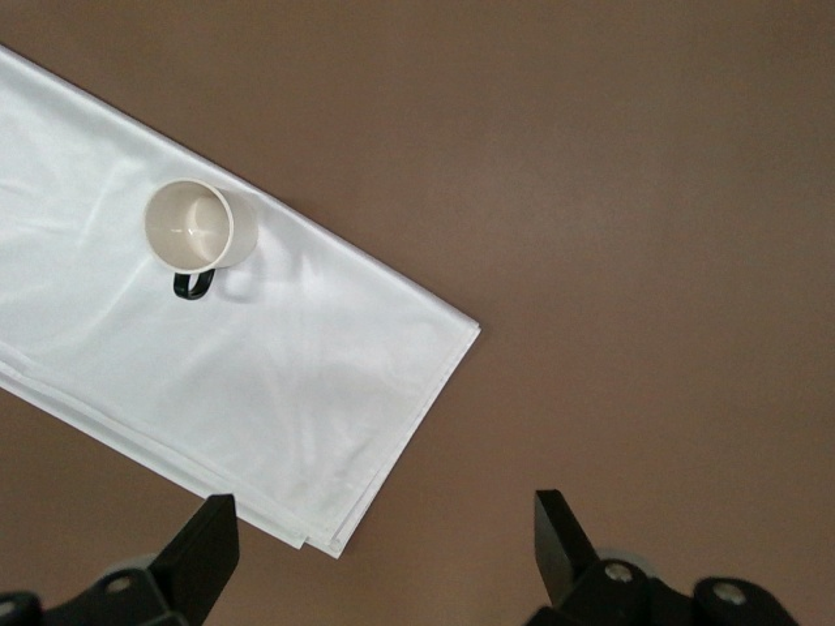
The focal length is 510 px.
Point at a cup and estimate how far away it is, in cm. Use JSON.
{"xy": [201, 227], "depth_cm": 57.8}
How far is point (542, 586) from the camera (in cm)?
62.0
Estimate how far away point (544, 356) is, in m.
0.585
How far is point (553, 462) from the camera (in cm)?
60.0
